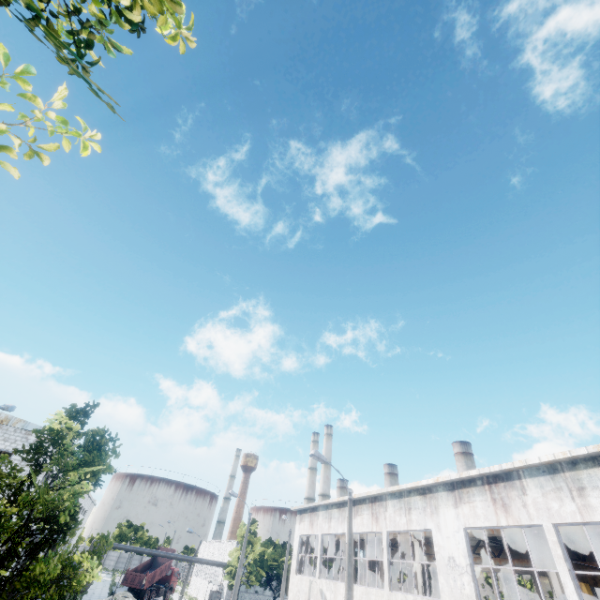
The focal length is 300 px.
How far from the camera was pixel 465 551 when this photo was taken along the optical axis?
44.2 feet

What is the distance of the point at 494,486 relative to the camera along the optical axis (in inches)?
529

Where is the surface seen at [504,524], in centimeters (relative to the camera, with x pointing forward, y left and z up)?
(1249, -853, -935)

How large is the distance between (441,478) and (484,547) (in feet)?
76.6

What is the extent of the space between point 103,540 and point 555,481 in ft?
54.2

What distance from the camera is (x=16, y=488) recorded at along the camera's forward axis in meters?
9.34

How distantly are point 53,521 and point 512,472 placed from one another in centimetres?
1749

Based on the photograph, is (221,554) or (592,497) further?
(221,554)

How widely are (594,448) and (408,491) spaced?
10.2 m

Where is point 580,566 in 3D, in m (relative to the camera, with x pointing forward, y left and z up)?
(13.98, -13.08, -12.43)

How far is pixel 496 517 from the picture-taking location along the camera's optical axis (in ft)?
42.2

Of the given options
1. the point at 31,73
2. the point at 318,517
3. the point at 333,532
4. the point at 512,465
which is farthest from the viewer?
the point at 318,517

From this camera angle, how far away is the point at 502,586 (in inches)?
1288

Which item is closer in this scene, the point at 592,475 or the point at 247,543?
the point at 592,475

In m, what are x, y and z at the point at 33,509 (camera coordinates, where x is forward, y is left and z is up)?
(9.63, 8.56, -6.73)

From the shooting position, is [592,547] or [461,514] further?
[461,514]

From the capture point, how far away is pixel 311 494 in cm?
6838

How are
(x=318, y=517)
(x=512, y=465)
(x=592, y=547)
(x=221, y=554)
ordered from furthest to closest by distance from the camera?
1. (x=221, y=554)
2. (x=318, y=517)
3. (x=512, y=465)
4. (x=592, y=547)

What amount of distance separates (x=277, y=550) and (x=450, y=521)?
33007 millimetres

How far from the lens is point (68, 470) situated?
9.64 metres

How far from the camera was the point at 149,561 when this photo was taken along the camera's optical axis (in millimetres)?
44625

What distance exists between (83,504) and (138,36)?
74.7 meters

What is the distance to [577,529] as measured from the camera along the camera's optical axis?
12594 millimetres
